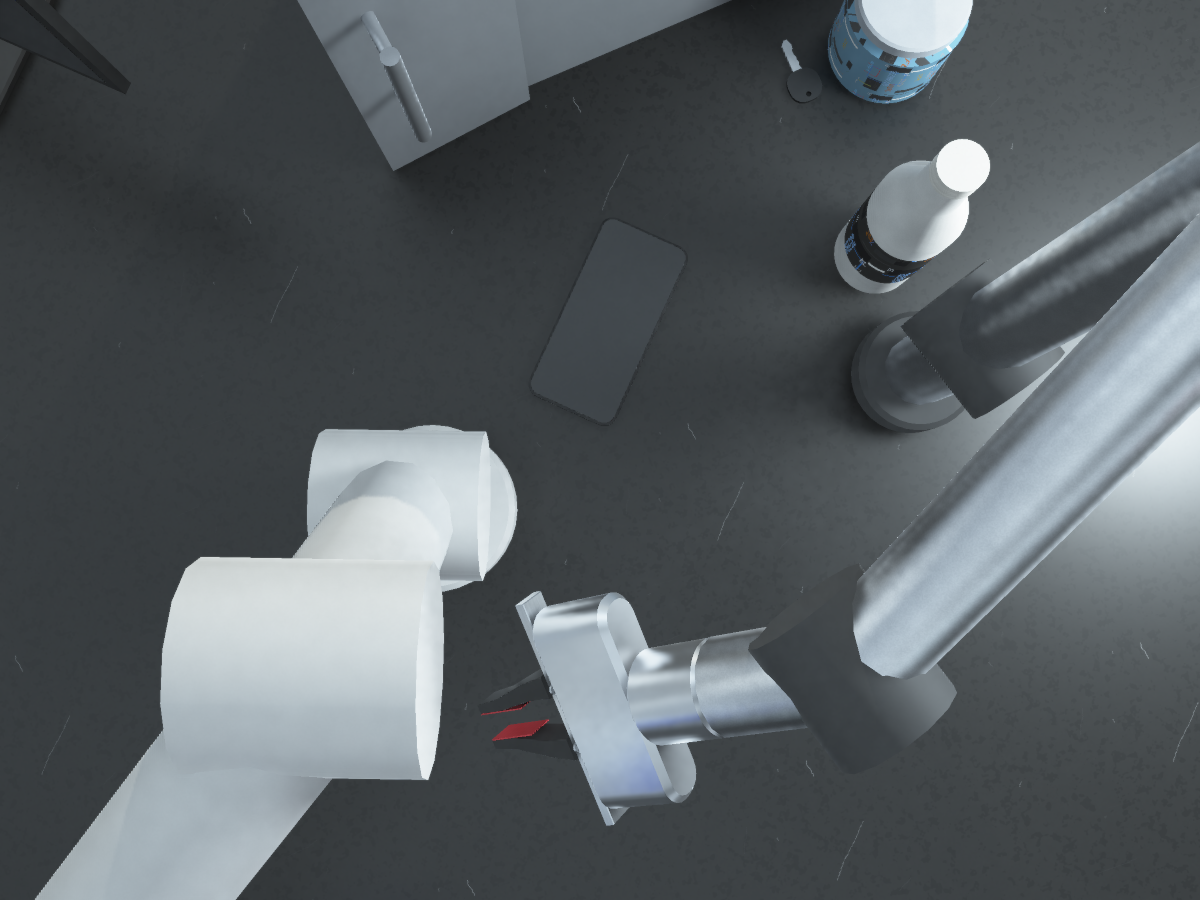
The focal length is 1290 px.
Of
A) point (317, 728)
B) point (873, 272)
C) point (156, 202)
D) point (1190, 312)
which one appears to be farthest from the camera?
point (156, 202)

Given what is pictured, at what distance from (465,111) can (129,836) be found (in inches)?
22.22

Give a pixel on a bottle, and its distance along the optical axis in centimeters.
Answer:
(910, 218), 78.9 centimeters

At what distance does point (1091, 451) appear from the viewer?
1.623 ft

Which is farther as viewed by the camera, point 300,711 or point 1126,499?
point 1126,499

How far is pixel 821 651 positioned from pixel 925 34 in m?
0.488

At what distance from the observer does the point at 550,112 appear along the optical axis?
37.85 inches

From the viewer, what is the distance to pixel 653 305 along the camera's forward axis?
944 millimetres

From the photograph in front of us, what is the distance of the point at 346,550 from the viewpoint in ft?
1.913

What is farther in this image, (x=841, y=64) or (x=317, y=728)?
(x=841, y=64)

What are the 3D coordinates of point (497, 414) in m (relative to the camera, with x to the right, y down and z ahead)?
(-0.075, -0.026, 0.947)

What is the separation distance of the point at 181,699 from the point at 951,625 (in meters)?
0.314

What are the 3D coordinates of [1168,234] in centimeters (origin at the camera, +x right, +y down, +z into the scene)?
(24.1, -9.1, 54.6)

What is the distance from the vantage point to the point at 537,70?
93.9cm

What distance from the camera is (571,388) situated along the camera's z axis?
94.0cm

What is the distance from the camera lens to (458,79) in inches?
33.55

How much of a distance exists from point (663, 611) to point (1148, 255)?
467mm

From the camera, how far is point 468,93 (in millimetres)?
885
